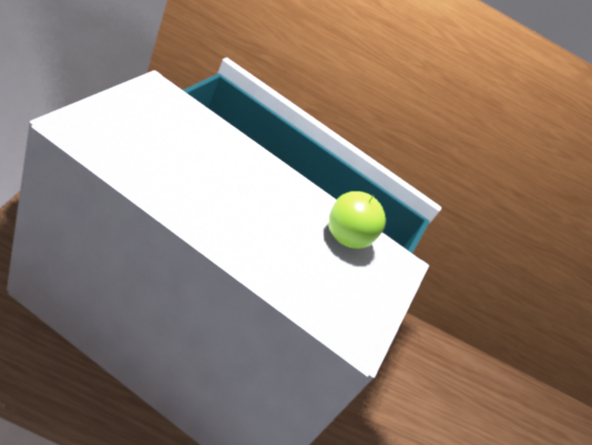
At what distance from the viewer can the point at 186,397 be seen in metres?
0.804

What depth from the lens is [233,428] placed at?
0.789m

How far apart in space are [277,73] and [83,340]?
0.762 metres

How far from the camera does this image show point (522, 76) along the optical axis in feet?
3.911

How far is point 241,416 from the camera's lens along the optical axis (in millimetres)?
767

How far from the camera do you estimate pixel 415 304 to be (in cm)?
166.5

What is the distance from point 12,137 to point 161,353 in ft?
6.085

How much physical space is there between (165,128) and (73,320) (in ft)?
1.036

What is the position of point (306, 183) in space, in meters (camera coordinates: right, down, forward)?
(0.016, -0.056, 0.816)

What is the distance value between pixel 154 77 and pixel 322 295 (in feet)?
1.386

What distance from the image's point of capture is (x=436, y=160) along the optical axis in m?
1.364

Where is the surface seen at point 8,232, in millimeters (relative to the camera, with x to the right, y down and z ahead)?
(-482, 16, 963)

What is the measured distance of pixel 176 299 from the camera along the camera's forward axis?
0.708 m

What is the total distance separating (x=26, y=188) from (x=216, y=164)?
0.802 feet

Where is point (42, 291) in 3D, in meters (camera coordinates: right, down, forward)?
(-0.370, 0.100, 0.841)

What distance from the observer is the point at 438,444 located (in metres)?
1.020

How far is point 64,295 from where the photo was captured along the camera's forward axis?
2.688 feet
